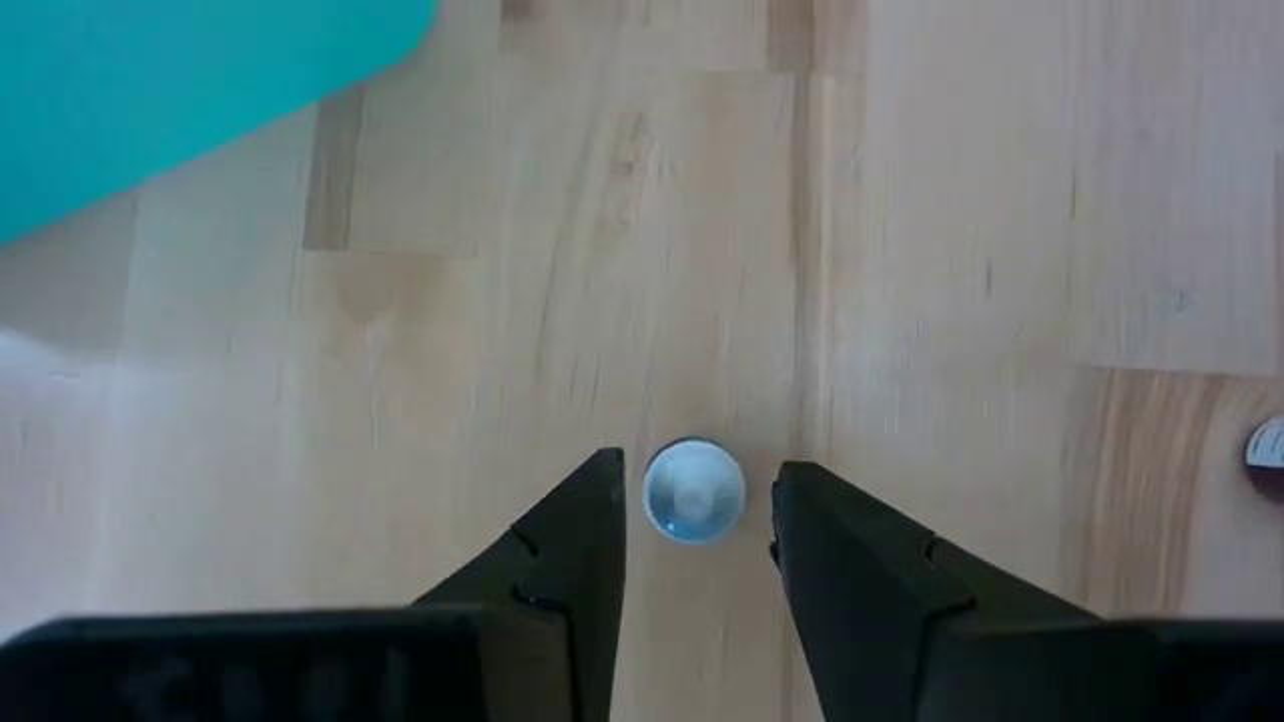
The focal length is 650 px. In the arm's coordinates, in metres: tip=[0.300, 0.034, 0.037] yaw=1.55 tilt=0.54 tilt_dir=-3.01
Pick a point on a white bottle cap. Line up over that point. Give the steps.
White bottle cap: pixel (691, 492)
Going straight down, the gripper lands at: (707, 480)
Gap right in the image ≈ -0.003 m
Gap up in the image ≈ -0.002 m
Image right, in the arm's axes = (cos(yaw), sin(yaw)) = (cos(1.55), sin(1.55)) = (0.021, 1.000)
Image up, in the arm's axes = (-sin(yaw), cos(yaw)) = (-1.000, 0.021)
Move = gap right × image right + gap up × image up = -0.003 × (0.021, 1.000) + (-0.002) × (-1.000, 0.021) = (0.002, -0.003) m
New position = tip + move = (0.300, 0.034) + (0.002, -0.003) = (0.302, 0.031) m
Length of the move = √(0.002² + (-0.003)²) = 0.004 m
Lined up to begin with (within 0.02 m)? 0.004 < 0.02, so yes
